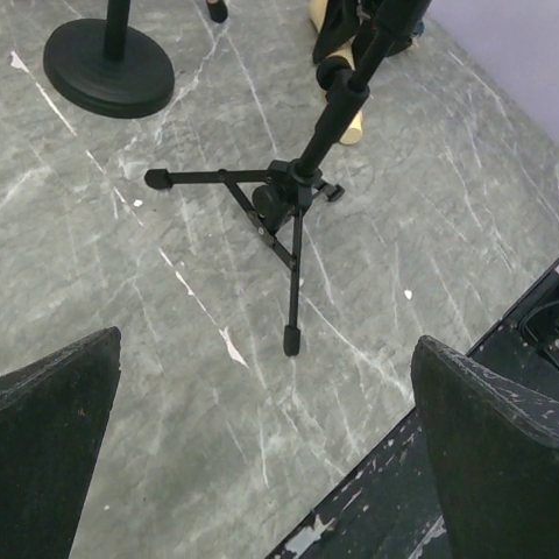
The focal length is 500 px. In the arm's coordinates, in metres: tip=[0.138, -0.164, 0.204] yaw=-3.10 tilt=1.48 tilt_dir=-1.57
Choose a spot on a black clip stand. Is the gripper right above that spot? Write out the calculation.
Black clip stand: at (106, 64)
Where the gripper would land: (146, 477)
Error right in the image ≈ -0.091 m
Error up in the image ≈ 0.321 m
Image right, in the arm's axes = (cos(yaw), sin(yaw)) = (cos(-3.10), sin(-3.10)) = (-0.999, -0.042)
Image up, in the arm's axes = (-sin(yaw), cos(yaw)) = (0.042, -0.999)
Move = error right × image right + error up × image up = -0.091 × (-0.999, -0.042) + 0.321 × (0.042, -0.999) = (0.104, -0.317) m
Goal = tip + move = (0.138, -0.164) + (0.104, -0.317) = (0.242, -0.481) m
Length of the move = √(0.104² + (-0.317)²) = 0.334 m
Lined up (within 0.02 m)? 0.334 ≥ 0.02, so no
